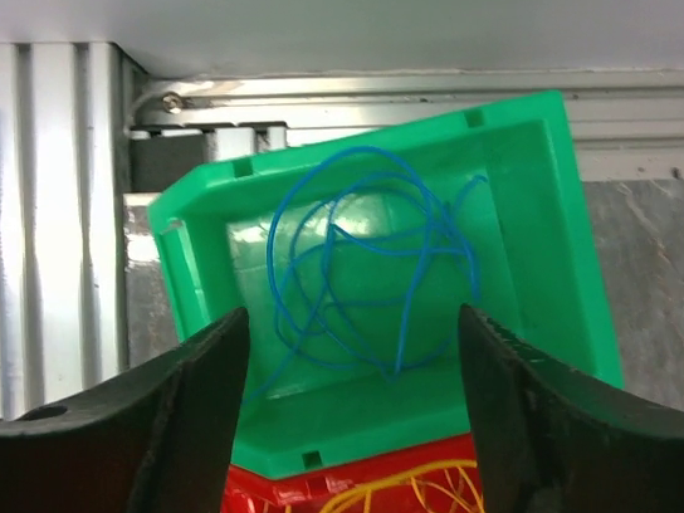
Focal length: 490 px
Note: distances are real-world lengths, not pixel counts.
Input: The point at x=240, y=110 and the point at x=182, y=30: distance?
Output: Between the point at x=240, y=110 and the point at x=182, y=30, the distance is 58 mm.
Input: From the camera, how far is the point at x=240, y=110?
Output: Along the camera's viewing axis, the point at x=240, y=110 is 293 mm out.
Input: Is the point at x=436, y=341 or is the point at x=116, y=453 the farther one from the camera?
Output: Depth comparison of the point at x=436, y=341 and the point at x=116, y=453: the farther is the point at x=436, y=341.
Input: Does the camera see the point at x=281, y=446 at a greater distance than the point at x=87, y=219? True or false?
Output: false
Input: Between the point at x=250, y=460 and the point at x=182, y=30, which is at greater depth?
Output: As for the point at x=250, y=460 and the point at x=182, y=30, the farther away is the point at x=182, y=30.
Input: Kindly provide the distance between the point at x=281, y=446 and the point at x=87, y=219.
Output: The point at x=281, y=446 and the point at x=87, y=219 are 160 mm apart.
